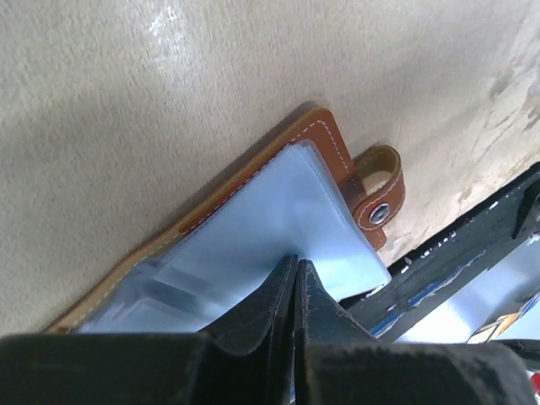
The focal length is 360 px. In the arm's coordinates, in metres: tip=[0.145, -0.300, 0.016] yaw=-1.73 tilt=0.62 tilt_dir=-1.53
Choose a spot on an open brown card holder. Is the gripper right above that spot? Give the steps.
Open brown card holder: pixel (291, 210)
Spot straight below the gripper: (286, 252)
Offset right in the picture ≈ -0.001 m
Offset up in the picture ≈ 0.029 m
Picture right, in the arm's axes = (cos(yaw), sin(yaw)) = (cos(-1.73), sin(-1.73)) = (-0.159, -0.987)
Picture up, in the arm's axes = (-sin(yaw), cos(yaw)) = (0.987, -0.159)
Move = offset right × picture right + offset up × picture up = -0.001 × (-0.159, -0.987) + 0.029 × (0.987, -0.159) = (0.029, -0.004) m
Goal = tip + move = (0.145, -0.300) + (0.029, -0.004) = (0.174, -0.304) m
Length of the move = √(0.029² + (-0.004)²) = 0.029 m
Lined up (within 0.02 m)? 0.029 ≥ 0.02, so no
